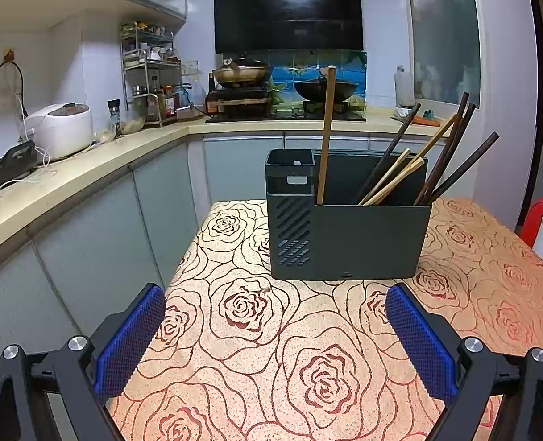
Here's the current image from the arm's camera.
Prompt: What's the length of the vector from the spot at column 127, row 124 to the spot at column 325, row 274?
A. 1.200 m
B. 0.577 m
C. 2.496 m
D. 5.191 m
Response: A

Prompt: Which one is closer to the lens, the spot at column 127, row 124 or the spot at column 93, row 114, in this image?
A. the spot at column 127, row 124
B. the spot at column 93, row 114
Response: B

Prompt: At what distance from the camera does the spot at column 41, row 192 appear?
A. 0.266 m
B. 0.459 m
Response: B

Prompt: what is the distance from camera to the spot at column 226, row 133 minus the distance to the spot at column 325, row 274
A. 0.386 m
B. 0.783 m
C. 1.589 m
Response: B

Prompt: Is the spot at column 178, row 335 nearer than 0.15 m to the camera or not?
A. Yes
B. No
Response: B

